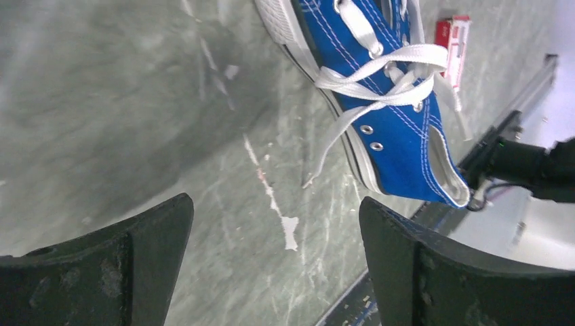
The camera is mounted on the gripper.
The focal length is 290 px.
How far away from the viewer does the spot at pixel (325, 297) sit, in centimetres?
29.3 cm

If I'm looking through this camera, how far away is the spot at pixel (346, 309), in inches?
12.9 in

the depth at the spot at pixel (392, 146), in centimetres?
19.9 cm

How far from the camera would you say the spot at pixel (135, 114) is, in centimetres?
14.1 cm

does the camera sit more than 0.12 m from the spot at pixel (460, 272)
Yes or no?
No

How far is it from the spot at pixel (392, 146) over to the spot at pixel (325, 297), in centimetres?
17.6 cm

